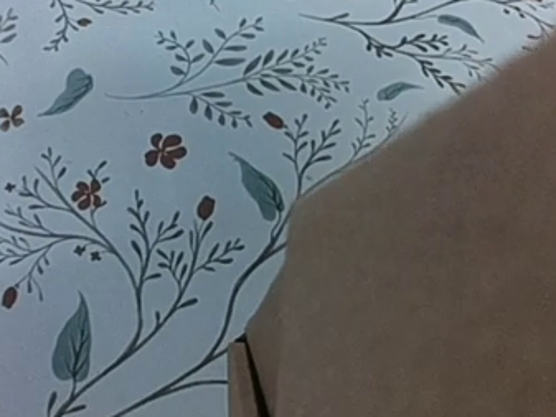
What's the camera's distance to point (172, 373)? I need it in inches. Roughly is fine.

From the viewpoint of this photo, point (172, 373) is 8 inches away.

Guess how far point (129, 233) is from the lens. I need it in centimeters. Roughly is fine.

The camera sees point (129, 233) at a depth of 21 centimeters.

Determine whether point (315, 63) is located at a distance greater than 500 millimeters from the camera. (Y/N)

N

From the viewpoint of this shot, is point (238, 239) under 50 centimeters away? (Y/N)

Y

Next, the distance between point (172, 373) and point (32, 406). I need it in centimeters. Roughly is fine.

The real-world distance between point (172, 373) and point (32, 406) is approximately 5 centimeters.

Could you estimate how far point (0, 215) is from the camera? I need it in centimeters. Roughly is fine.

From the viewpoint of this photo, point (0, 215) is 20 centimeters away.

